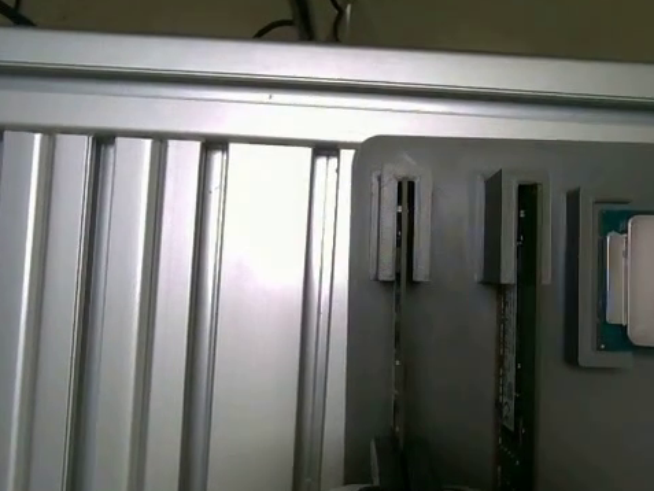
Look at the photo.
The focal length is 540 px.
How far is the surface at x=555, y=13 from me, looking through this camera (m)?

approx. 1.083 m

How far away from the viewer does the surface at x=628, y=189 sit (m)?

approx. 0.172 m

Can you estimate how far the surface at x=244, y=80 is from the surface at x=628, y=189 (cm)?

approx. 13.7 cm

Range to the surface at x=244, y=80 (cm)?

approx. 19.6 cm

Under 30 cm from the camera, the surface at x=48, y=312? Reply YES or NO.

YES

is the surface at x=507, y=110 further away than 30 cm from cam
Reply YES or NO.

NO

